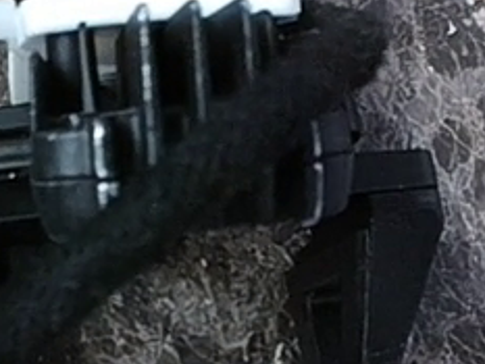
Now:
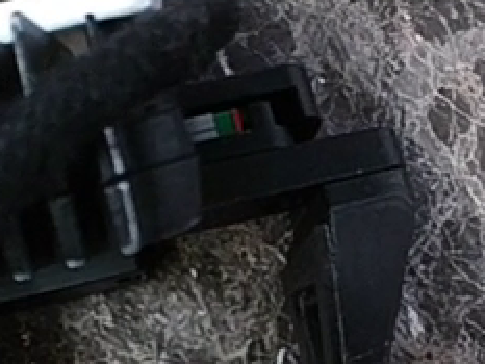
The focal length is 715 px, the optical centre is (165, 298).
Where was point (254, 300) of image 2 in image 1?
[259, 295]
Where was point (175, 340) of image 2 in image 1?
[181, 325]
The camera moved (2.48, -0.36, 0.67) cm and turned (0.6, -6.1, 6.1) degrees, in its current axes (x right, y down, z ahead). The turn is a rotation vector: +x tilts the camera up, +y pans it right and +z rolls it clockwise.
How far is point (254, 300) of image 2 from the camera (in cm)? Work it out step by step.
In image 1: (259, 295)
Lens distortion: small
With the camera's turn undone = (259, 295) rotated by (-0.6, 6.1, -6.1) degrees = (337, 288)
Shift in x = 337 − 254 = 83 px
Pixels from centre = 337 − 165 = 172 px
Depth = (focal length × move right − pixels from centre × move ahead) / shift = (715 × 2.48 − 172 × 0.67) / 83 = (1773.2 − 115.24) / 83 = 1657.96 / 83 = 20.0 cm
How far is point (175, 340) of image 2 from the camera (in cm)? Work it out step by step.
In image 1: (181, 325)
Lens distortion: small
With the camera's turn undone = (181, 325) rotated by (-0.6, 6.1, -6.1) degrees = (261, 327)
Shift in x = 261 − 175 = 86 px
Pixels from centre = 261 − 165 = 96 px
Depth = (focal length × move right − pixels from centre × move ahead) / shift = (715 × 2.48 − 96 × 0.67) / 86 = (1773.2 − 64.32) / 86 = 1708.88 / 86 = 19.9 cm
